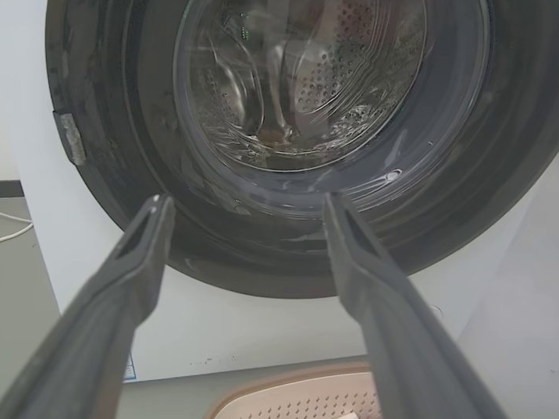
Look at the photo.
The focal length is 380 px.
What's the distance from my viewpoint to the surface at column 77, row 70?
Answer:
Its depth is about 28.6 centimetres.
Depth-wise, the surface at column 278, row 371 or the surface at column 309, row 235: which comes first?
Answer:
The nearer one is the surface at column 309, row 235.
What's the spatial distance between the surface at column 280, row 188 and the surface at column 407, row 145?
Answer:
Estimated: 15.5 centimetres.
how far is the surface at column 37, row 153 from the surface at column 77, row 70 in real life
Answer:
My estimate is 10.3 centimetres.
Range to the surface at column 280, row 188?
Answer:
Roughly 45.2 centimetres.
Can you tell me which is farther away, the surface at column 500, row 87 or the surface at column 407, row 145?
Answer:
That would be the surface at column 407, row 145.
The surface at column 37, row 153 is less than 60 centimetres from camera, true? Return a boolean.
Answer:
true
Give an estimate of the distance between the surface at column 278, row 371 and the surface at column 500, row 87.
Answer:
Looks like 49.8 centimetres.
